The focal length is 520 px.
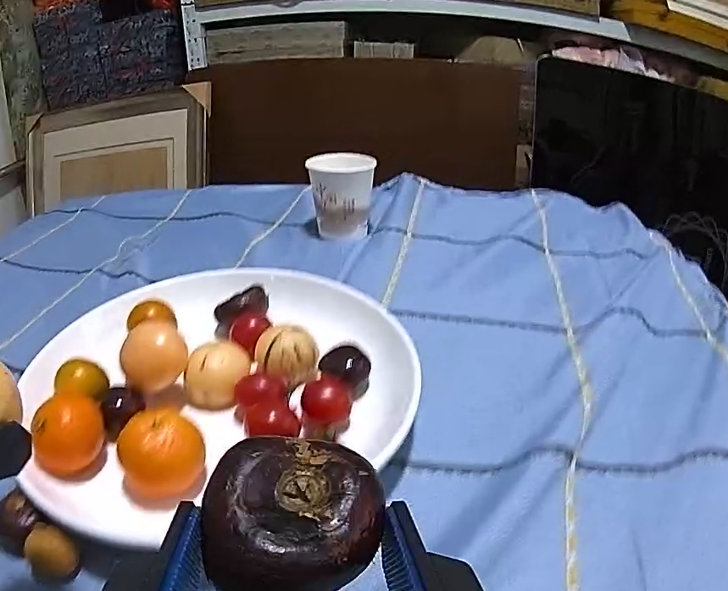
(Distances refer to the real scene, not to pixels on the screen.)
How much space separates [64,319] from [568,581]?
1.462 feet

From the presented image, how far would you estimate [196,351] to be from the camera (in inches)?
12.11

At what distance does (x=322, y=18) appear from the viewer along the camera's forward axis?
4.274ft

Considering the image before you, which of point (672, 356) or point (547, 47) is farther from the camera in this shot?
point (547, 47)

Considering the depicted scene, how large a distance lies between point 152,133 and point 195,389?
127.8 centimetres

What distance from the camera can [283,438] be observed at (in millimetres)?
118

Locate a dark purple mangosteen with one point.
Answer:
(292, 536)

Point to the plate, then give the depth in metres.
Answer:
[377, 333], 0.351 metres

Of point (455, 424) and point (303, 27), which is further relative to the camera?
point (303, 27)

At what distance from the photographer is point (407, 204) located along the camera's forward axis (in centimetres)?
64.1

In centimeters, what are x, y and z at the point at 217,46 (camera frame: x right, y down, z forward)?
(-39.1, -73.6, 134.7)

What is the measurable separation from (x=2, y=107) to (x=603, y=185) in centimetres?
177.9

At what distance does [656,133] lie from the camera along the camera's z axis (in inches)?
44.37

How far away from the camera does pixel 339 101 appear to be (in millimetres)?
1327

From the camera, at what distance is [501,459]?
28.6 cm

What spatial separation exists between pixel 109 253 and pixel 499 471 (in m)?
0.48

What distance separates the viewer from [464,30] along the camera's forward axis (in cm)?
129.1

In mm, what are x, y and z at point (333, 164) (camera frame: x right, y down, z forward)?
(-29, -139, 541)

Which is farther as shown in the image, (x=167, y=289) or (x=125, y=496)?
(x=167, y=289)
